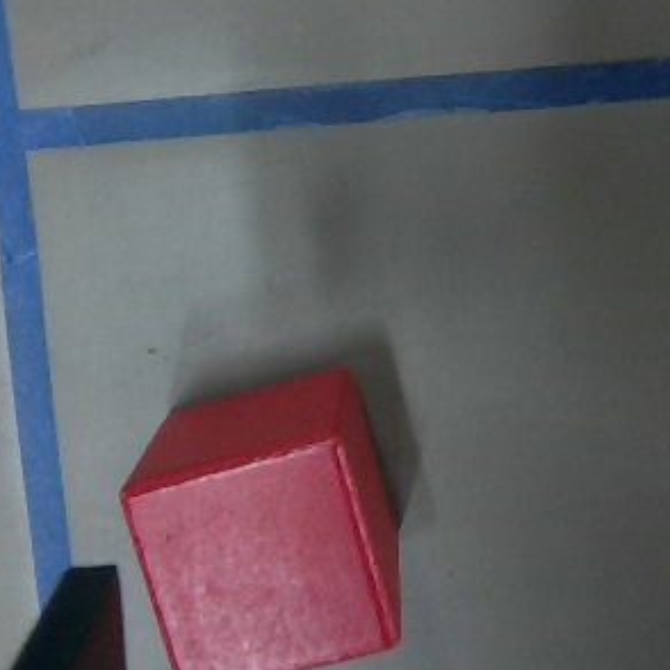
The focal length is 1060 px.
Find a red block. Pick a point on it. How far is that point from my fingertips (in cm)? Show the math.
Where the fingertips would meet: at (436, 583), depth ~ 16.0 cm
Red block: at (254, 502), depth ~ 22.0 cm
Forward = object depth - fingertip depth = 22.0 - 16.0 = 6.0 cm
Right of the fingertips ~ -3.3 cm
Down from the fingertips ~ 0.5 cm
Total distance = sqrt(forward**2 + right**2 + down**2) = sqrt(6.0**2 + (-3.3)**2 + 0.5**2) = 6.9 cm
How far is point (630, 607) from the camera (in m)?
0.270
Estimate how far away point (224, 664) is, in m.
0.224
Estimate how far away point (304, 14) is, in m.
0.253
